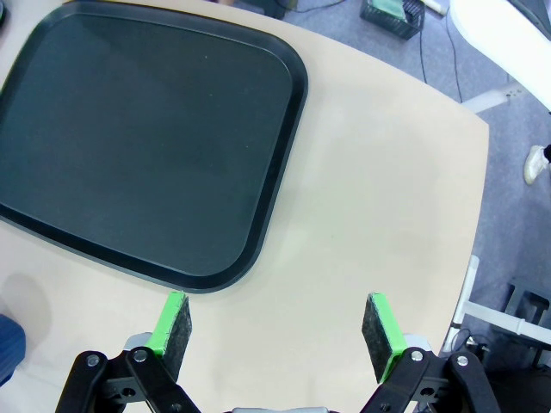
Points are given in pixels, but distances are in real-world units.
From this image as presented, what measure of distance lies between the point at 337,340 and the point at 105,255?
0.831ft

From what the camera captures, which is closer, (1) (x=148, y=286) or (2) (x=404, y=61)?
(1) (x=148, y=286)

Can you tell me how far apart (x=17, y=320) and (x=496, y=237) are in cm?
182.7

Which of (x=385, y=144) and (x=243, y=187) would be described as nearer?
(x=243, y=187)

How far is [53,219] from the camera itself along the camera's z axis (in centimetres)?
26.1

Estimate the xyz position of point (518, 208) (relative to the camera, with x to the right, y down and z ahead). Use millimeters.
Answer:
(1376, -26, 1388)

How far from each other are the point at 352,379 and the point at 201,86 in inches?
14.15

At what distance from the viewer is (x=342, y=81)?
12.44 inches

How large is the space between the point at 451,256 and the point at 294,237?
202mm

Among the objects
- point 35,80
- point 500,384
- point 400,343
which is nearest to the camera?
point 400,343

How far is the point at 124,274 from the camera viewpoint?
27.8 centimetres

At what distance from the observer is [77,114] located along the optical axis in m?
0.265

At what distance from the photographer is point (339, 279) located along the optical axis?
314mm

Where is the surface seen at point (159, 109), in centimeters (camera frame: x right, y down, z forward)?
(-11.5, -10.2, 28.1)

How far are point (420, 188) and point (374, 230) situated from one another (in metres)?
0.077

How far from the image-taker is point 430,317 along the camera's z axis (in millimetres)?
334

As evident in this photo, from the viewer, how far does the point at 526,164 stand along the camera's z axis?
1386 millimetres

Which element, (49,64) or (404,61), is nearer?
(49,64)

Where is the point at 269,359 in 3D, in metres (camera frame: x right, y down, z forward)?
(-0.008, 0.153, 0.301)

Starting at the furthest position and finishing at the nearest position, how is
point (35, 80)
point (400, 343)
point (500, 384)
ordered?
point (500, 384), point (35, 80), point (400, 343)

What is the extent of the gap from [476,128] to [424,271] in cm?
20.8

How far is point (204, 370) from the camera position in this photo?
0.290 metres

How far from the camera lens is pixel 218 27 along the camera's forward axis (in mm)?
285
